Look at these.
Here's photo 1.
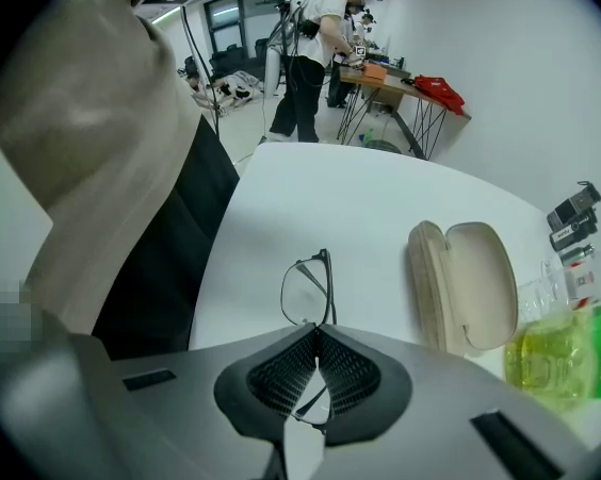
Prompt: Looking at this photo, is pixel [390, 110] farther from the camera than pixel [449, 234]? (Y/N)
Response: Y.

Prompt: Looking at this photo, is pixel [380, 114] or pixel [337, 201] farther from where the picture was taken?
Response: Pixel [380, 114].

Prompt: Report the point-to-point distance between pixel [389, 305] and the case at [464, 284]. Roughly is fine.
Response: 11 cm.

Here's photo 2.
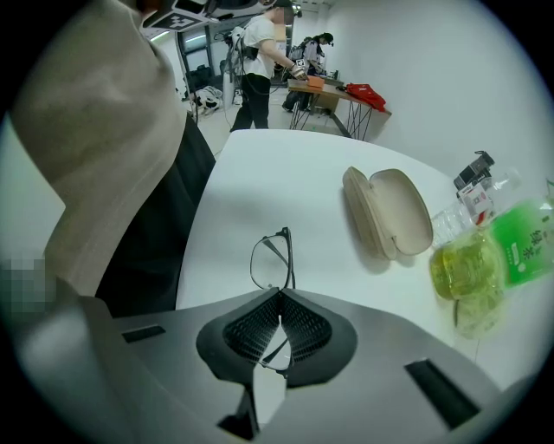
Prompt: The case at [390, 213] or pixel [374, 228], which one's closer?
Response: Pixel [374, 228].

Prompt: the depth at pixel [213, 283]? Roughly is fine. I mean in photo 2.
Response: 15 cm.

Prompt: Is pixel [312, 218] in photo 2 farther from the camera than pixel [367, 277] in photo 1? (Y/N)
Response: Y.

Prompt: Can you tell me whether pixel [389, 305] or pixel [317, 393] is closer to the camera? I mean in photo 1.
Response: Pixel [317, 393].

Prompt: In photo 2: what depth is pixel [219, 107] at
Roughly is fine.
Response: 217 cm.

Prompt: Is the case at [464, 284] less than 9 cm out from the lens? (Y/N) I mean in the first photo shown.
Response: N.

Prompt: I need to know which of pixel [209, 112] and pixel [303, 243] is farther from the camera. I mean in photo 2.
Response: Pixel [209, 112].

